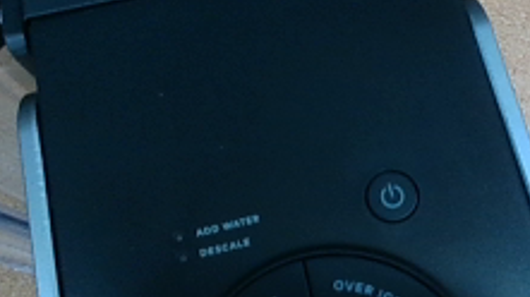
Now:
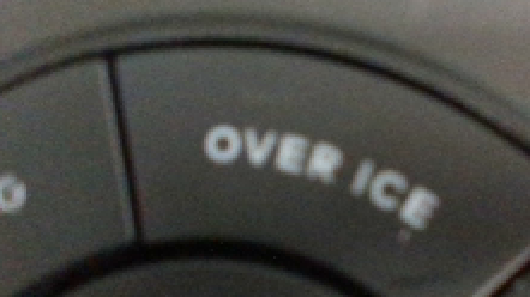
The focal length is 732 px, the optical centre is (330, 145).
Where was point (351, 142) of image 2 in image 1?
[376, 284]
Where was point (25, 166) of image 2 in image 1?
[279, 293]
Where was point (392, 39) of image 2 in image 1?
[386, 252]
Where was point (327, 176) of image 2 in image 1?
[370, 294]
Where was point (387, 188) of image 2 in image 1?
out of view
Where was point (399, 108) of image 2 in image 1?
[389, 274]
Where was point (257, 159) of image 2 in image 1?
[349, 289]
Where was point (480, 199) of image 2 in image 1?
out of view
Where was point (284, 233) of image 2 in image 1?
out of view
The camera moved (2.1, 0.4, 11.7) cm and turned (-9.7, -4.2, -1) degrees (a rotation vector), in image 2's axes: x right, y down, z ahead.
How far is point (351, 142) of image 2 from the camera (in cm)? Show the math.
Same point in image 1: (376, 284)
Lens distortion: small
Without the rotation = (376, 284) rotated by (9.7, 4.2, 1) degrees = (428, 160)
Disparity in x = 428 - 351 = 77 px
Pixels from centre = 428 - 330 = 98 px
Depth = (focal length * move right - pixels from centre * move ahead) / disparity = (732 * 2.1 - 98 * 11.7) / 77 = (1537.2 - 1146.6) / 77 = 390.6 / 77 = 5.1 cm
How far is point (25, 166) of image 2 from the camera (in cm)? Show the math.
Same point in image 1: (279, 293)
Lens distortion: small
Without the rotation = (279, 293) rotated by (9.7, 4.2, 1) degrees = (332, 166)
Disparity in x = 332 - 25 = 307 px
Pixels from centre = 332 - 330 = 2 px
Depth = (focal length * move right - pixels from centre * move ahead) / disparity = (732 * 2.1 - 2 * 11.7) / 307 = (1537.2 - 23.4) / 307 = 1513.8 / 307 = 4.9 cm
